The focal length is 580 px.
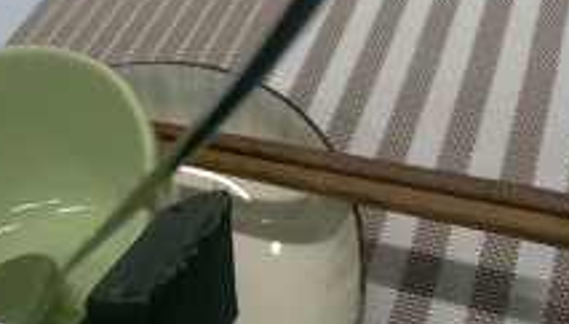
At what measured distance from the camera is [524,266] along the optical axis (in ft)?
0.571

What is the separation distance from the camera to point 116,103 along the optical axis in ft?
0.532

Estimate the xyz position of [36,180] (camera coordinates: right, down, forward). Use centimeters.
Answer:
(-8.2, 0.7, 20.6)

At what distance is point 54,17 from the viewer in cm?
31.9

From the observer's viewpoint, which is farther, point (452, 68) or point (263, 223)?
point (452, 68)

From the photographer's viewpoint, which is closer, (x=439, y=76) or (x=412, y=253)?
(x=412, y=253)

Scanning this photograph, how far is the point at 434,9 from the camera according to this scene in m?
0.249

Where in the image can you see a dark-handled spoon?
(126,199)

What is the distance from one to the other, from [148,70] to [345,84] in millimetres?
76

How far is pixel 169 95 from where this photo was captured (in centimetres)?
22.3

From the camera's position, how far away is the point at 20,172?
0.670 ft

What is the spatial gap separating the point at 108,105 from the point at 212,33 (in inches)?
4.70

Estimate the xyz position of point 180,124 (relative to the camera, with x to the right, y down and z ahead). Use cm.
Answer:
(-3.7, -1.3, 22.1)

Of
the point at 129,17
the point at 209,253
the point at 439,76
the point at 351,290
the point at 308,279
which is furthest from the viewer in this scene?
the point at 129,17

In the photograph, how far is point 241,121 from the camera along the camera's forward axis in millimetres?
214

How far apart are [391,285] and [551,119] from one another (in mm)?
85

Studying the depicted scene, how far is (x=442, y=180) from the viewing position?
0.155 metres

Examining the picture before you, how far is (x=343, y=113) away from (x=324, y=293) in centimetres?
8.2
